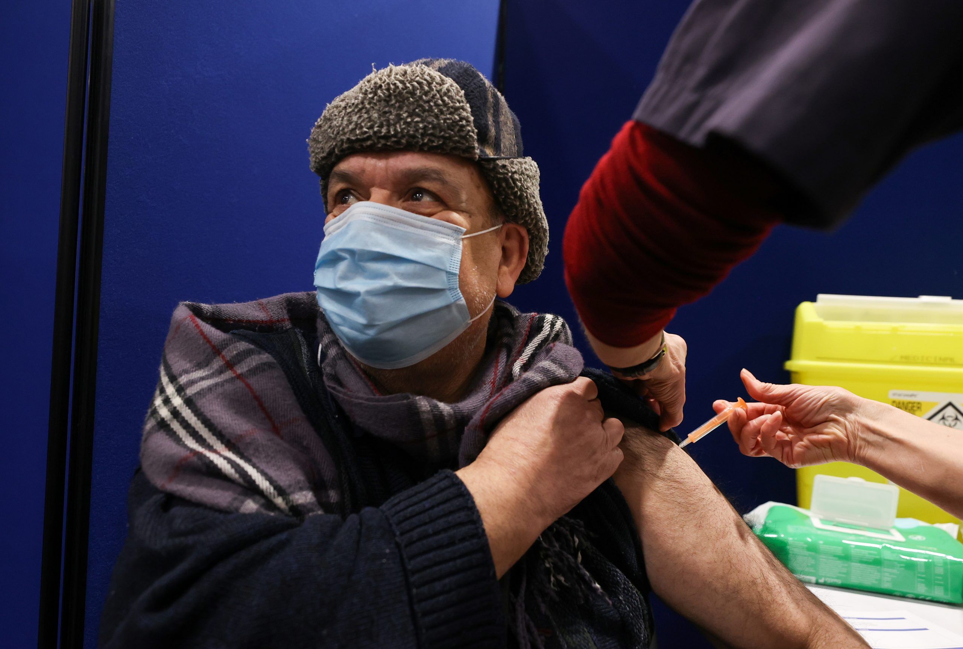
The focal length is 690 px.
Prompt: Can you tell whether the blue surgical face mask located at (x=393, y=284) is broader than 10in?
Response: no

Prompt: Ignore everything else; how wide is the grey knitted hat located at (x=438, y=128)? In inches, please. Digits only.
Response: 7.7

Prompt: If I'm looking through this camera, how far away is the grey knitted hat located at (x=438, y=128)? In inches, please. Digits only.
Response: 26.6

